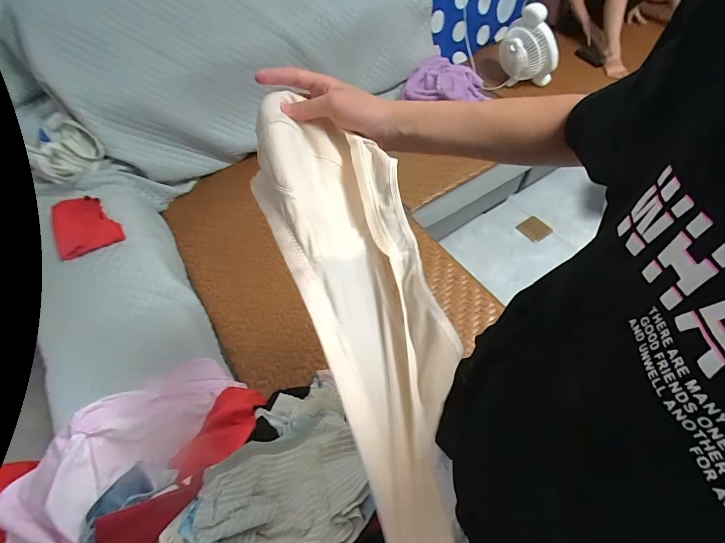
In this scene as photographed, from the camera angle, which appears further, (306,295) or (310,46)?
(310,46)

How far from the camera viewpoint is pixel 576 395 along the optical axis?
397mm

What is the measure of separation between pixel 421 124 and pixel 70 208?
0.983 m

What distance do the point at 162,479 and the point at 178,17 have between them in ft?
3.839

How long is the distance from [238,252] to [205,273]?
116 millimetres

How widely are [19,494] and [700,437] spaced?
0.859 m

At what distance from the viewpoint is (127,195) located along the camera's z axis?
1.096 meters

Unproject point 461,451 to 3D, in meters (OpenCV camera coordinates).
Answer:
(0.114, 0.207, 0.415)

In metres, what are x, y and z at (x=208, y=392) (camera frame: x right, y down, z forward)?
(-0.301, 0.236, 0.702)

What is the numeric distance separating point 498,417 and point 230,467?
0.407 meters

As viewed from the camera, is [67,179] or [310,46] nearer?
[67,179]

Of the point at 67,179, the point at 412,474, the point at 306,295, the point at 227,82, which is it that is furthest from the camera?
the point at 227,82

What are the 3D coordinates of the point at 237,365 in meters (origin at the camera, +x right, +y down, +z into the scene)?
(-0.325, 0.244, 0.938)

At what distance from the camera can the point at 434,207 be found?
1260 mm

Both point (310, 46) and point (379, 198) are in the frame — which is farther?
point (310, 46)

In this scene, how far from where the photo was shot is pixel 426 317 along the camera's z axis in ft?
0.890

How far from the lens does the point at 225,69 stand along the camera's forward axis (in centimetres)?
114.2

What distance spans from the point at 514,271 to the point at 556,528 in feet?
4.334

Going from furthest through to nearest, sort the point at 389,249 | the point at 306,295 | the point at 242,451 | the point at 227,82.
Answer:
the point at 227,82 → the point at 242,451 → the point at 389,249 → the point at 306,295

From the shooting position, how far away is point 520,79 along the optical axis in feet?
5.102

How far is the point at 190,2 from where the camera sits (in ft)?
3.353

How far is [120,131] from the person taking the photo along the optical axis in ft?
3.478

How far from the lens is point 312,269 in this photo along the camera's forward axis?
28.9 cm
